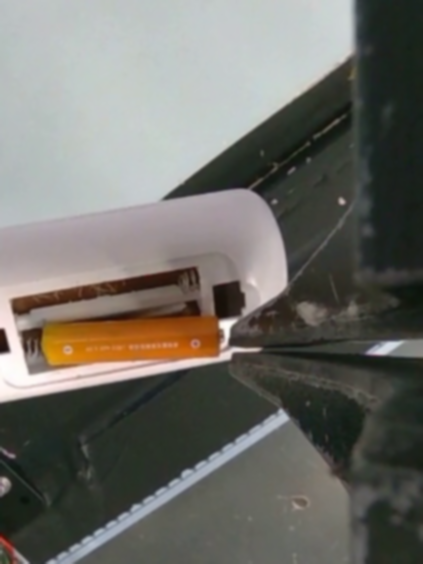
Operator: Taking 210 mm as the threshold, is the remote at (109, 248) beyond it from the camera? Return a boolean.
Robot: False
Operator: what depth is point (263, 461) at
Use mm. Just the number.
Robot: 412
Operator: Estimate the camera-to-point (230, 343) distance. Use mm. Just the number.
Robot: 140
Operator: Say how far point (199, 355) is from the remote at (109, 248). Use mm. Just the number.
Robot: 33
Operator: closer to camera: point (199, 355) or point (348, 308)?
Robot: point (348, 308)
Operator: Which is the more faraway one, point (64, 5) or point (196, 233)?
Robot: point (64, 5)
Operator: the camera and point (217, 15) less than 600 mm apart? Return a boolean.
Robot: True
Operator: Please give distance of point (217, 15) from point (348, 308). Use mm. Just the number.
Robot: 291
